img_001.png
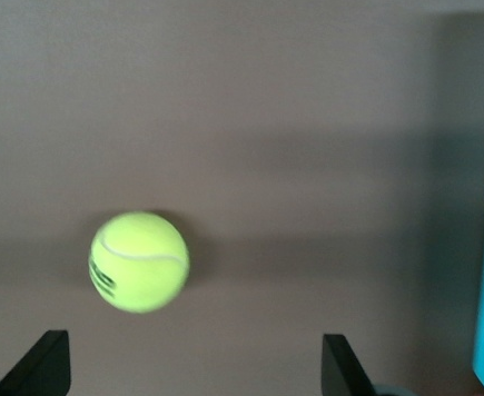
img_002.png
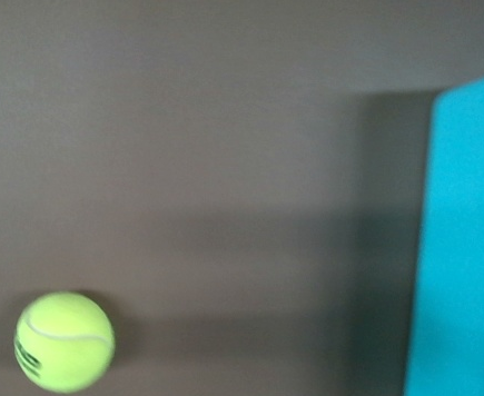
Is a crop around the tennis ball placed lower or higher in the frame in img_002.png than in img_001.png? Lower.
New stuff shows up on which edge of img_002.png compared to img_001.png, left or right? Right.
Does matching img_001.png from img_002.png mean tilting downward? Yes.
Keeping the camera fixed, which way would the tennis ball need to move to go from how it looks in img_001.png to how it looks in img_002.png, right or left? Left.
